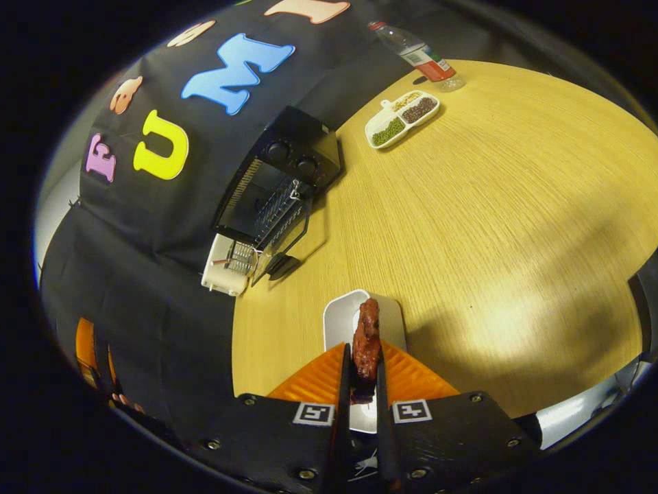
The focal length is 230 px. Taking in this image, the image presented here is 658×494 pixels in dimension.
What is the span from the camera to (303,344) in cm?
31.4

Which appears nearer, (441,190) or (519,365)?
(519,365)

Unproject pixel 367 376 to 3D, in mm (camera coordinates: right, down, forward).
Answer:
(18, 78, 98)

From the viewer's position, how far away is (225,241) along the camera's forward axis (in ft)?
2.407

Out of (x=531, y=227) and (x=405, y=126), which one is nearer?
(x=531, y=227)

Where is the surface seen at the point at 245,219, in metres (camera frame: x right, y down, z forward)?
(-0.234, -0.085, 0.576)

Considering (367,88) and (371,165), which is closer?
(371,165)

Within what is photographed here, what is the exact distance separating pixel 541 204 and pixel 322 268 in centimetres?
30.4

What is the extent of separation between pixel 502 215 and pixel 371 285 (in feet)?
0.526

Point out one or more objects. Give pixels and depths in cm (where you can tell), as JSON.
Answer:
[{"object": "plastic bottle", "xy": [417, 53]}, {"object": "white tray", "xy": [344, 319], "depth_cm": 22.0}, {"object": "oven", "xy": [278, 185]}]

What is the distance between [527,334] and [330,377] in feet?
0.430

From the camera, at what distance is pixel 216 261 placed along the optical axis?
0.670m

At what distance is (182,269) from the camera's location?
1.041 metres

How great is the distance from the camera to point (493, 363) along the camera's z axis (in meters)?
0.101

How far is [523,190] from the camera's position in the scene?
126 millimetres

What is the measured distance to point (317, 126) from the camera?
468 millimetres

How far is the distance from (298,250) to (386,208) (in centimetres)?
23.5

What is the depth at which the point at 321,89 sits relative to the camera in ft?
1.611
